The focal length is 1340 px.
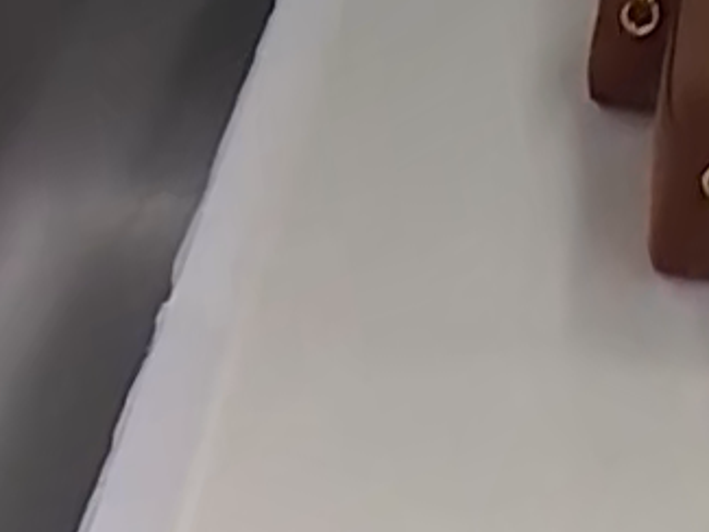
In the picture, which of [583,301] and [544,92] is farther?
[544,92]

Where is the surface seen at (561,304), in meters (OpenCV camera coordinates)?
(0.111, 0.021, 0.730)

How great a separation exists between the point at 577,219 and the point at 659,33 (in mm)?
152

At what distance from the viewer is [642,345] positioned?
0.718m

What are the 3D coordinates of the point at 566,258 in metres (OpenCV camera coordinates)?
(0.119, -0.004, 0.768)

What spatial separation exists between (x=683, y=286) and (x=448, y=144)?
160mm

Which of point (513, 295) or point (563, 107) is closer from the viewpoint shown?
point (513, 295)

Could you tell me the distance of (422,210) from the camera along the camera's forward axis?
77.1 centimetres

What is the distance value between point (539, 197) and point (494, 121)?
0.081 m

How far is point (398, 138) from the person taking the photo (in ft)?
2.615

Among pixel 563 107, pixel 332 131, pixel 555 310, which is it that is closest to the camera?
pixel 555 310

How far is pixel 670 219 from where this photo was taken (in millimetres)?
741

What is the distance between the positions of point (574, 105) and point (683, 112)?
0.181 meters

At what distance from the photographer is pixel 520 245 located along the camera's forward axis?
765 mm

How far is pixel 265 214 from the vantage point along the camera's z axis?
2.579 ft

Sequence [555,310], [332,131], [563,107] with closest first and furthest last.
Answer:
[555,310] < [332,131] < [563,107]

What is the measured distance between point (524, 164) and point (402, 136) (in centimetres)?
8.3

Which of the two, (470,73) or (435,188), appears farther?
(470,73)

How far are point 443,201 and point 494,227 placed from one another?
0.105 ft

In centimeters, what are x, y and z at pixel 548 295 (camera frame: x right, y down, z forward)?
(10.4, 1.6, 73.3)

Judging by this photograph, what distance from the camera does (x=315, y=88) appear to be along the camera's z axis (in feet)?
2.771

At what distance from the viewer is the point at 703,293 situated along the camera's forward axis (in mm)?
762

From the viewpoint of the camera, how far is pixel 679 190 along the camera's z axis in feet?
2.397
